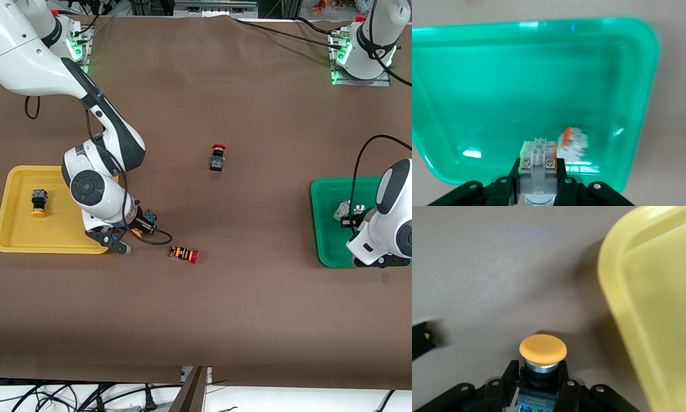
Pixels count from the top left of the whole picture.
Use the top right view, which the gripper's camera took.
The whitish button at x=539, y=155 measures 3.0 cm across.
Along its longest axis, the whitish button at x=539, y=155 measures 4.8 cm.
